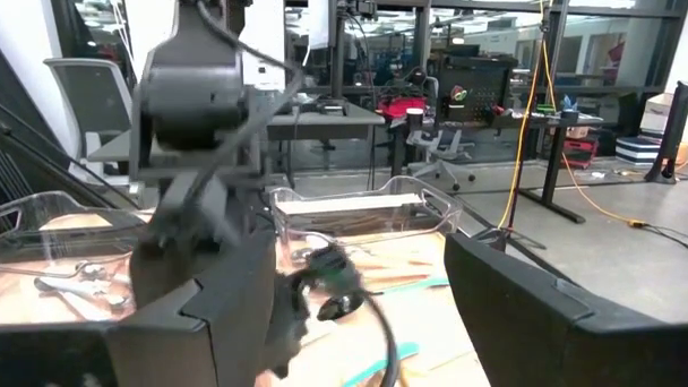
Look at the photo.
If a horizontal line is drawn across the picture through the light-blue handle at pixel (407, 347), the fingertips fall above it.
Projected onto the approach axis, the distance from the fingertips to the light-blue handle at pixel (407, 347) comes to 8.5 in.
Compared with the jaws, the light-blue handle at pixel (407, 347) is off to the right.
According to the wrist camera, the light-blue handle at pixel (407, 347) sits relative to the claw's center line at 10.1 in down.
